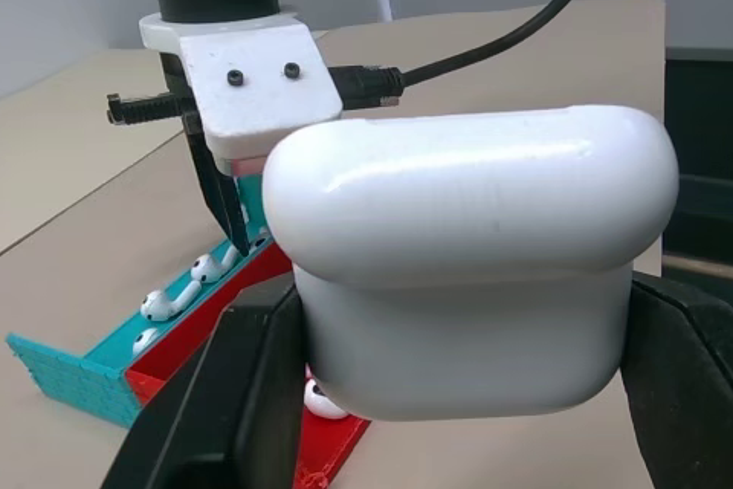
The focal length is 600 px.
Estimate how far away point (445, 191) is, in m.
0.071
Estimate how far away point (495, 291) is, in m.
0.083
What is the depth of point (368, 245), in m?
0.072
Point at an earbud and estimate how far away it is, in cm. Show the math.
Pixel: (159, 309)
Edge pixels: (140, 311), (196, 295)
Apparent span = sqrt((196 - 140)**2 + (311 - 295)**2) = 58 px
True span ~ 2.5 cm
Depth = focal length * true span / apparent span = 600 * 2.5 / 58 = 25.9 cm
